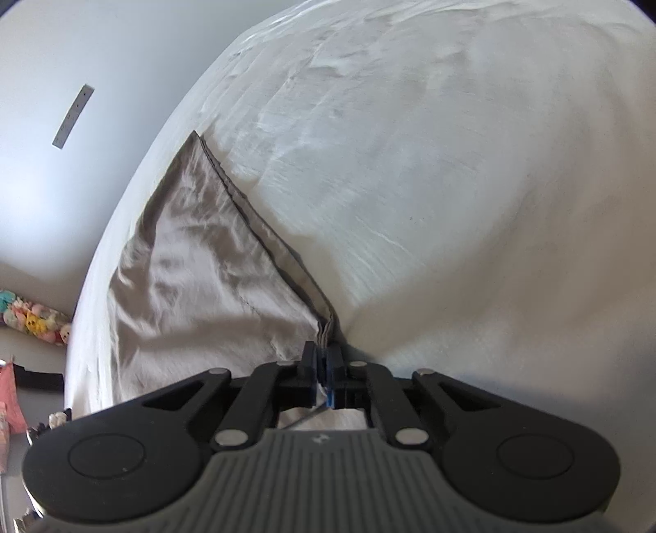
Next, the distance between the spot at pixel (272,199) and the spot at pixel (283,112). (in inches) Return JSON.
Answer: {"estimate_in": 4.8}
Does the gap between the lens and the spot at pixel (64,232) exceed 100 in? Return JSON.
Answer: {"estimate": false}
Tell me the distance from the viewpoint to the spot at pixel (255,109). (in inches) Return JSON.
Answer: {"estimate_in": 14.2}
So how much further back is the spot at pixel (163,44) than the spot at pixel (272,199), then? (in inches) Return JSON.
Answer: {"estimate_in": 41.7}
